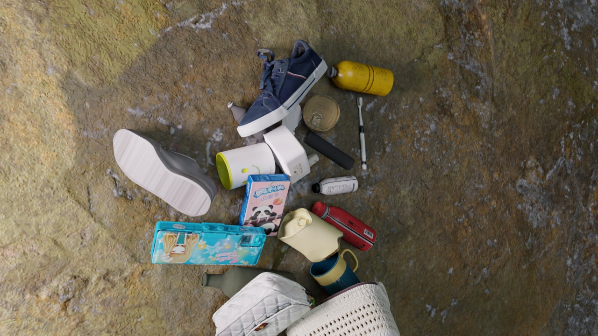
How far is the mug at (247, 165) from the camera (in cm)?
93.0
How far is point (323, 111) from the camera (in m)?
0.995
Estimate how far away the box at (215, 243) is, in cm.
89.7
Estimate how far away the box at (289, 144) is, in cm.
96.1
